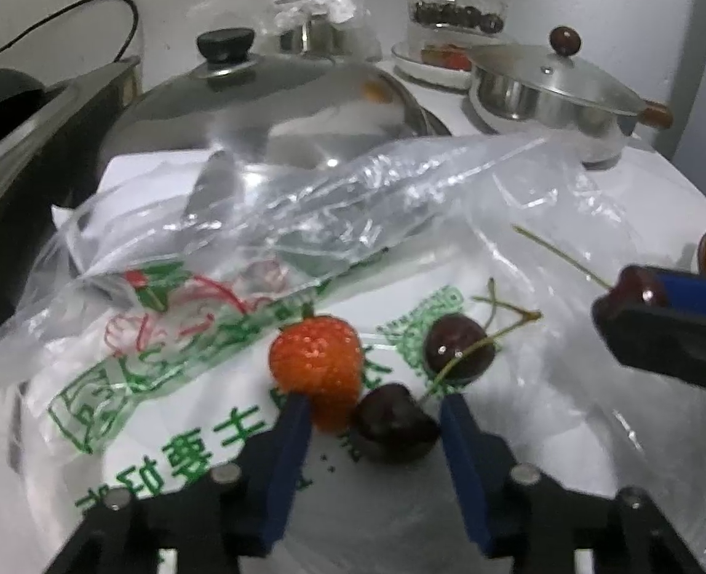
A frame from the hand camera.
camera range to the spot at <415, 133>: 246 millimetres.
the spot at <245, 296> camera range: 147 millimetres.
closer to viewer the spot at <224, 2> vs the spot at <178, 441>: The spot at <178, 441>.
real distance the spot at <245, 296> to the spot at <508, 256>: 113 millimetres.
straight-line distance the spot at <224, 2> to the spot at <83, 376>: 485 millimetres.
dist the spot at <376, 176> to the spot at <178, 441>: 129 millimetres.
